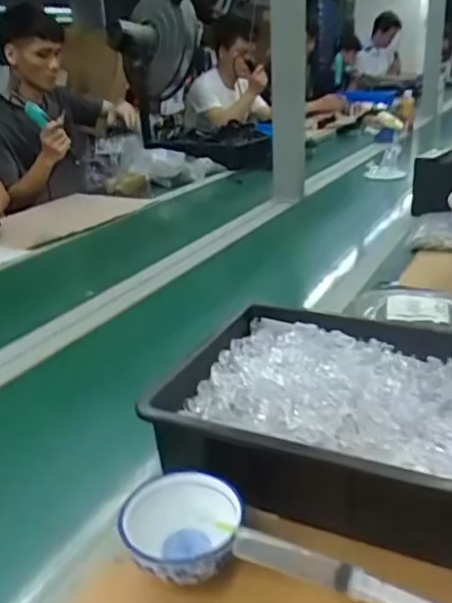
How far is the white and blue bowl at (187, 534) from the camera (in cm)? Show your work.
Opposite edges: (116, 523), (241, 523)
Real size ~ 10.2 cm
Size in pixels = 241 - 116 = 125 px
Focal length ~ 570 px
Depth = focal length * real size / size in pixels = 570 * 10.2 / 125 = 46.5 cm
